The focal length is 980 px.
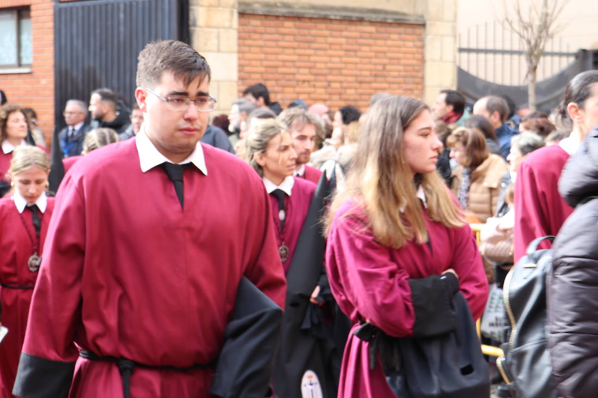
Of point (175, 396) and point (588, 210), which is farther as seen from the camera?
point (175, 396)

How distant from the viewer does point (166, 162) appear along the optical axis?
3331 millimetres

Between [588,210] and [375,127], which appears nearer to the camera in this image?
[588,210]

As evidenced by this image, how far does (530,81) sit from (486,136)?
9483 mm

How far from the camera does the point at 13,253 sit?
5911mm

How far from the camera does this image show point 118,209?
10.6 feet

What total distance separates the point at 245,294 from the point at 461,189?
5189 millimetres

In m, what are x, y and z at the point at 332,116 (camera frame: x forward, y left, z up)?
(12.97, -0.44, 1.09)

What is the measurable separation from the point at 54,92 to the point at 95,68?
4.06 ft

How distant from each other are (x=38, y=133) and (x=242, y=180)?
6.59 meters

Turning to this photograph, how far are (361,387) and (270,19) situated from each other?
9.28 metres

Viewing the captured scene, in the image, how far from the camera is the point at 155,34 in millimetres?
12024

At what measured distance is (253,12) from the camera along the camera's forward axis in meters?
12.6

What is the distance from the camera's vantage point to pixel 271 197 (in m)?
5.76

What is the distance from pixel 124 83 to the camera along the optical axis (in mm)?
12353

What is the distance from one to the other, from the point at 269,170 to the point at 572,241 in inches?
139

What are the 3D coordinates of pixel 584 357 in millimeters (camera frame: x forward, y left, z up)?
(2363, -688, -382)

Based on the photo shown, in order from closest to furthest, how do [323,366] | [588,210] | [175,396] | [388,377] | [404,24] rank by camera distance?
[588,210] → [175,396] → [388,377] → [323,366] → [404,24]

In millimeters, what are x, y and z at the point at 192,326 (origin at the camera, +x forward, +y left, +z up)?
(3249, 354, -423)

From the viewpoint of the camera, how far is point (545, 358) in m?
2.67

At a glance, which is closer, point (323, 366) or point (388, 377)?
point (388, 377)

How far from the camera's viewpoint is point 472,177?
8.16 metres

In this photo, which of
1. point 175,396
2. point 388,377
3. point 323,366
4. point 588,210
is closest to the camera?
point 588,210
